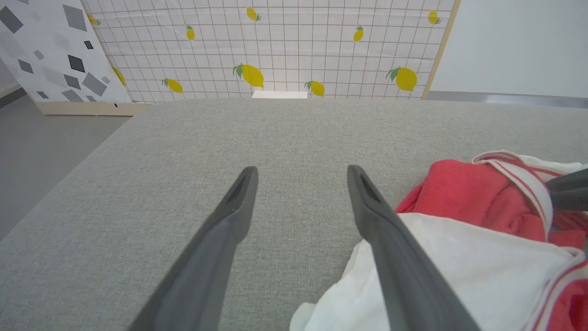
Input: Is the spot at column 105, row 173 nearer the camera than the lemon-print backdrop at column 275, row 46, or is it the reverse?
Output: The spot at column 105, row 173 is nearer the lens.
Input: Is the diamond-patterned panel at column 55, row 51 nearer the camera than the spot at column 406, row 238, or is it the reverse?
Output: The spot at column 406, row 238 is nearer the lens.
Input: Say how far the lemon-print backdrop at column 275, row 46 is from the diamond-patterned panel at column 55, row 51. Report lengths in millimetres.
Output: Looks like 916 millimetres.
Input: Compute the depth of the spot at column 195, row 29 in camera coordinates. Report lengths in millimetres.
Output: 784 millimetres from the camera.
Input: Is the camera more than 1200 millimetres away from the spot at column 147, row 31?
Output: no
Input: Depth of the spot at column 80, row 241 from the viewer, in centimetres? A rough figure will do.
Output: The spot at column 80, row 241 sits about 20 centimetres away.
